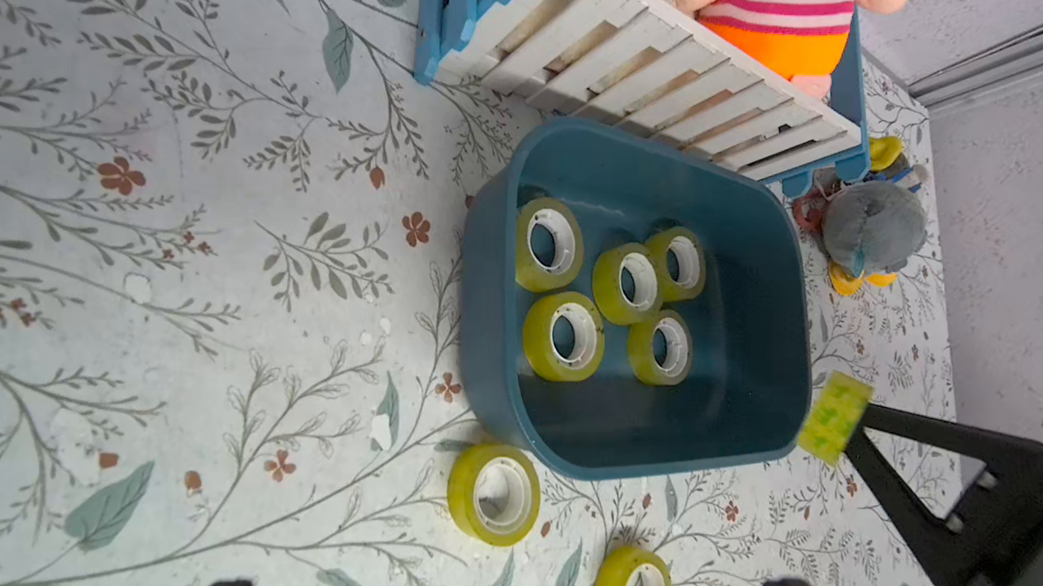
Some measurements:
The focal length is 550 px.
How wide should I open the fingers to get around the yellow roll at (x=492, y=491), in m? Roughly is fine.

0.05

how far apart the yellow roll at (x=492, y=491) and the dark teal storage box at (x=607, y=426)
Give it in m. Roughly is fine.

0.09

